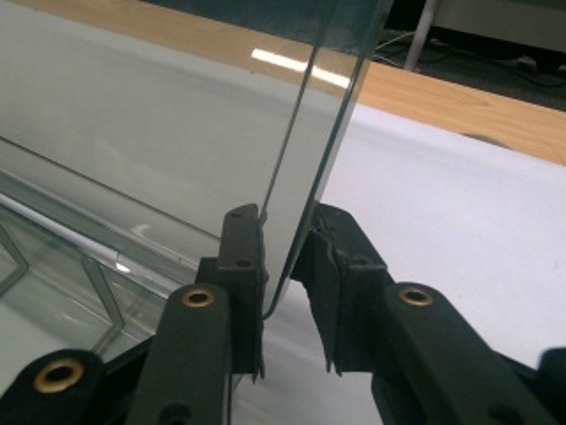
which is deeper the point at <421, 43> or the point at <115, 346> The point at <421, 43>
Say the depth of the point at <395, 218>. Use centimeters. 18.2 cm
From the camera, how far is the point at <119, 314>? Use centimeters. 12.6 cm
How far is the point at <282, 238> from me, looking through this camera? Use centimeters. 9.5 cm
Tell me the distance from the camera to the point at <430, 312>. Use centimeters. 6.7 cm
Measure the straight-line distance from the point at <430, 312> to the point at <395, 218>. Use centimeters. 11.9 cm
Report the depth value at the point at <503, 208>. Use centimeters. 19.3 cm
